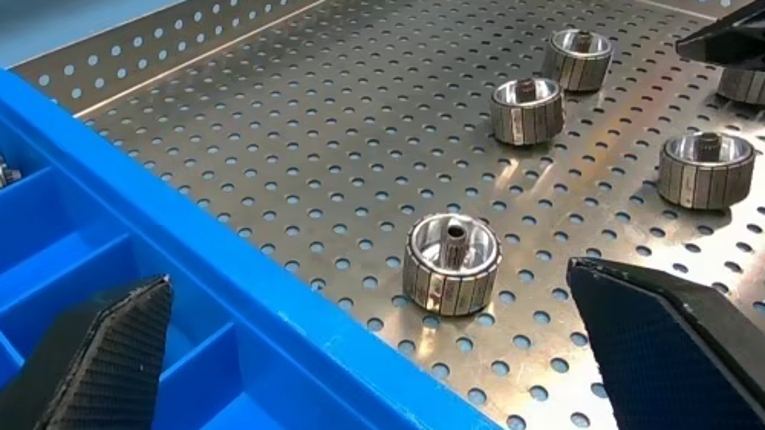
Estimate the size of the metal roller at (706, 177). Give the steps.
True size: about 3.8 cm
Opposite edges: (704, 209), (709, 131)
Apparent size = sqrt((709 - 704)^2 + (209 - 131)^2) = 78 px
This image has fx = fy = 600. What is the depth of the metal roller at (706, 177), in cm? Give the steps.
Depth = focal length * true size / apparent size = 600 * 3.8 / 78 = 29.2 cm
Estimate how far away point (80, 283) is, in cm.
19.8
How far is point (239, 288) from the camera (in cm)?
16.2
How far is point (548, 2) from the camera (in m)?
0.485
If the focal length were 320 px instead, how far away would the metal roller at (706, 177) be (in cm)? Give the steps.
Depth = focal length * true size / apparent size = 320 * 3.8 / 78 = 15.6 cm
